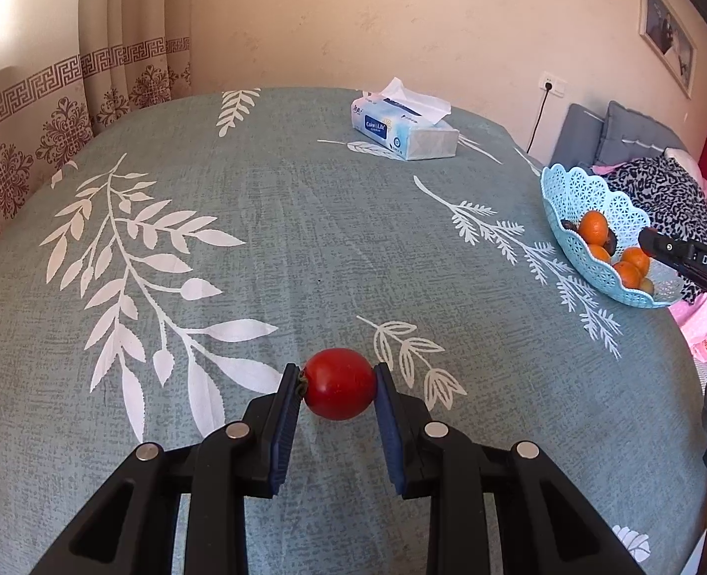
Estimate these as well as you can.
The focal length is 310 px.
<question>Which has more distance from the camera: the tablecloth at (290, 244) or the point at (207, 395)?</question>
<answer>the tablecloth at (290, 244)</answer>
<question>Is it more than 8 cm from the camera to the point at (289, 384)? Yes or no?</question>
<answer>yes</answer>
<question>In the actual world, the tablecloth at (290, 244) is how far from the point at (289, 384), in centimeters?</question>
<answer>about 14.0 cm</answer>
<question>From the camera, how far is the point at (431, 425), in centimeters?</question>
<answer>about 7.6 cm</answer>
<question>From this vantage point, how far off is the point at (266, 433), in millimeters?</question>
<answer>about 73 mm</answer>
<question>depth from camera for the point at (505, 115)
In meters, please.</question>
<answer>about 1.113 m</answer>
